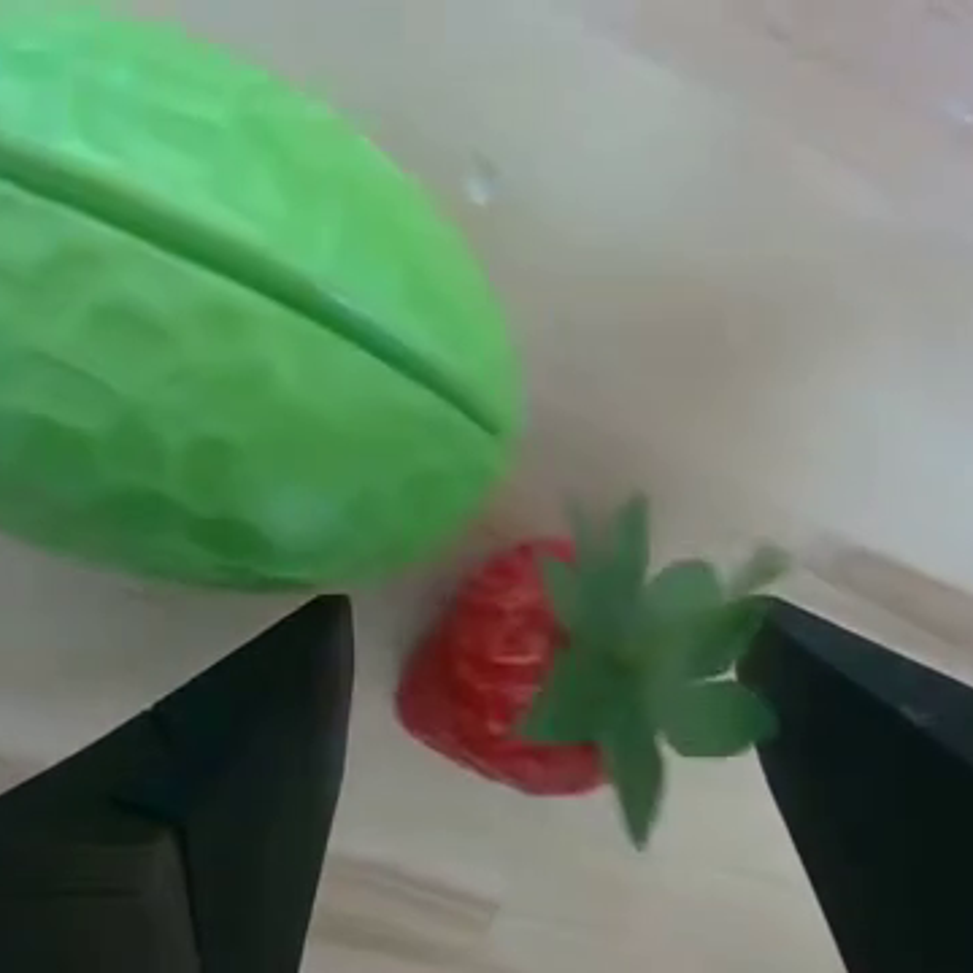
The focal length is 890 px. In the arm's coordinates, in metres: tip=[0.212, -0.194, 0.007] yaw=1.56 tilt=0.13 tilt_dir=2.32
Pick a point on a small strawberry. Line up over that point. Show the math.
Small strawberry: pixel (555, 674)
Where the gripper would land: (561, 611)
Error right in the picture ~ -0.001 m
Error up in the picture ~ -0.008 m
Picture right, in the arm's axes = (cos(yaw), sin(yaw)) = (cos(1.56), sin(1.56)) = (0.011, 1.000)
Picture up, in the arm's axes = (-sin(yaw), cos(yaw)) = (-1.000, 0.011)
Move = error right * picture right + error up * picture up = -0.001 * (0.011, 1.000) + (-0.008) * (-1.000, 0.011) = (0.008, -0.001) m
New position = tip + move = (0.212, -0.194) + (0.008, -0.001) = (0.220, -0.195) m
Length of the move = sqrt(0.008**2 + (-0.001)**2) = 0.008 m
Lined up already (within 0.02 m)? 0.008 < 0.02, so yes
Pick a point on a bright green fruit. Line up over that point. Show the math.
Bright green fruit: pixel (139, 341)
Where the gripper would land: (561, 611)
Error right in the picture ~ -0.040 m
Error up in the picture ~ 0.040 m
Picture right, in the arm's axes = (cos(yaw), sin(yaw)) = (cos(1.56), sin(1.56)) = (0.011, 1.000)
Picture up, in the arm's axes = (-sin(yaw), cos(yaw)) = (-1.000, 0.011)
Move = error right * picture right + error up * picture up = -0.040 * (0.011, 1.000) + 0.040 * (-1.000, 0.011) = (-0.040, -0.040) m
New position = tip + move = (0.212, -0.194) + (-0.040, -0.040) = (0.172, -0.234) m
Length of the move = sqrt((-0.040)**2 + (-0.040)**2) = 0.057 m
Lined up already (within 0.02 m)? 0.057 >= 0.02, so no
